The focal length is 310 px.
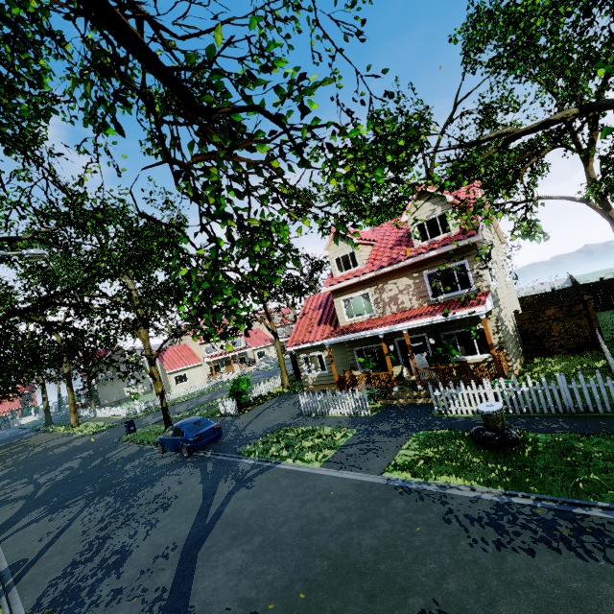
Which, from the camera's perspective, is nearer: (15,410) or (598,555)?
(598,555)

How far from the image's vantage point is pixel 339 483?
879cm

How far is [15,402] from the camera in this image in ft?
228

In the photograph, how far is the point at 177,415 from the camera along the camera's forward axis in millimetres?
25422

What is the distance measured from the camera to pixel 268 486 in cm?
961

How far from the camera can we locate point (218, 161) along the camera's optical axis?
2504mm

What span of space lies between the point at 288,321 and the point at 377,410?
152ft

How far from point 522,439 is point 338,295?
11.4 meters

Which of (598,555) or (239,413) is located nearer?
(598,555)

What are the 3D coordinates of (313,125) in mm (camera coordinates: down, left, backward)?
(-2013, -69, -3398)

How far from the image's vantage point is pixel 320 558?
609 cm

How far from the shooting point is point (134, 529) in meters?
9.08

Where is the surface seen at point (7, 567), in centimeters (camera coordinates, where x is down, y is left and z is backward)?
(748, 861, -881)

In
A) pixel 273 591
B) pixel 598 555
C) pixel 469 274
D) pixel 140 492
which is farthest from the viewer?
pixel 469 274

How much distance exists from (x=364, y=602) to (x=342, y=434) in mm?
7202

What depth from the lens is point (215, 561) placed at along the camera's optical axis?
678 cm

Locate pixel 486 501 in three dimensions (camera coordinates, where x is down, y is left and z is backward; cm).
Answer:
(415, -385, -656)

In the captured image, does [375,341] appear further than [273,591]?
Yes

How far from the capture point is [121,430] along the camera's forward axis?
26.1 metres

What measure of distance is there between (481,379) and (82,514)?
16179 millimetres

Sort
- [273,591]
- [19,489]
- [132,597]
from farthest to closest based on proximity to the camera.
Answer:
[19,489], [132,597], [273,591]

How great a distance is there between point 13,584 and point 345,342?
49.5 ft

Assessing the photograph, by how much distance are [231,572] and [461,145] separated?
10960 millimetres
